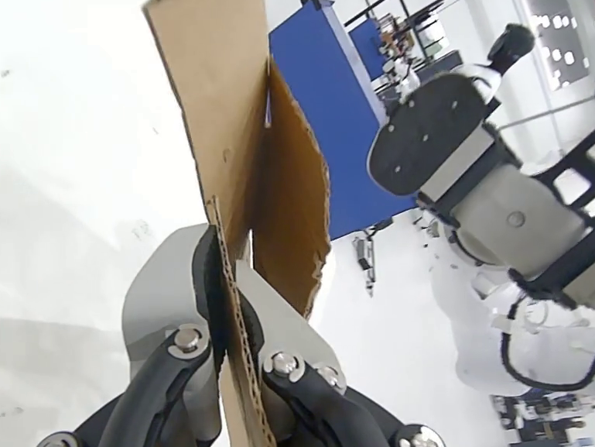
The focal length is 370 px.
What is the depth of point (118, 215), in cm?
34.0
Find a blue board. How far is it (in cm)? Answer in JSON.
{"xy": [313, 52], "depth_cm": 94.6}
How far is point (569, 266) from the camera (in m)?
0.17
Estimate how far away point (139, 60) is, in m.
0.44
